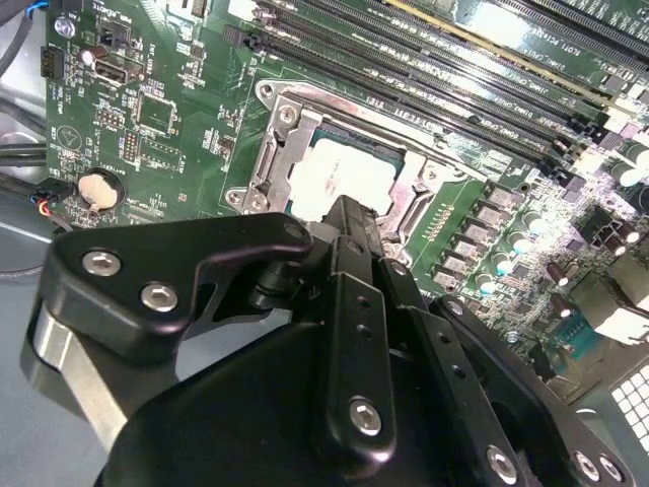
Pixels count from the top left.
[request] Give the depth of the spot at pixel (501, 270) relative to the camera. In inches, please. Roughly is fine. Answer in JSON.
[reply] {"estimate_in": 8}
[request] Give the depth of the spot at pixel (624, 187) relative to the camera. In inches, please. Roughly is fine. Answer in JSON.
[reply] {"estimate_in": 7}
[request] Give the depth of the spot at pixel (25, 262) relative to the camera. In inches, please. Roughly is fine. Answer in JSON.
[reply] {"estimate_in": 8}
